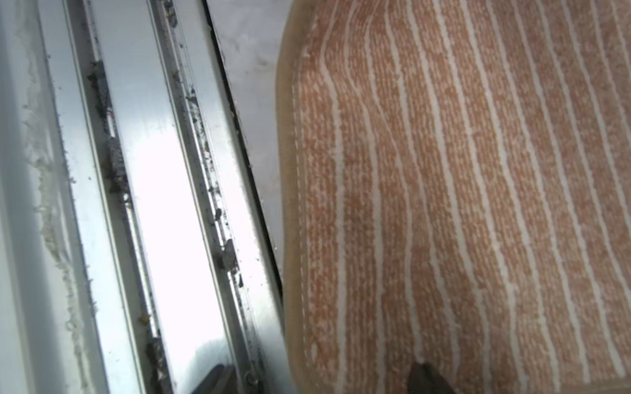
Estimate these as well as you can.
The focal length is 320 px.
Tell me the distance between the camera and point (x=460, y=322). Roughly is fine. Say it as you would aloud. Answer: one hundred fifteen millimetres
What's the length of the vector from point (x=460, y=322) to point (x=345, y=374)? Roughly is fine. Say it as you would aloud. Answer: forty-five millimetres
what's the real distance point (x=413, y=194) to point (x=194, y=318)
Roughly is fine. Say it as you would aloud. Answer: eighty-eight millimetres
Checking: how far is point (x=142, y=212) from my camera right now? Roughly is fine. Say it as you would aloud. Answer: one hundred sixteen millimetres
What's the camera depth reading for point (x=194, y=318)? Roughly is fine. Say it as you would aloud. Answer: one hundred eleven millimetres
Report the point-to-point distance between point (x=142, y=212) and point (x=509, y=274). Roughly is fine. Say it as you would aloud. Answer: one hundred thirty-five millimetres
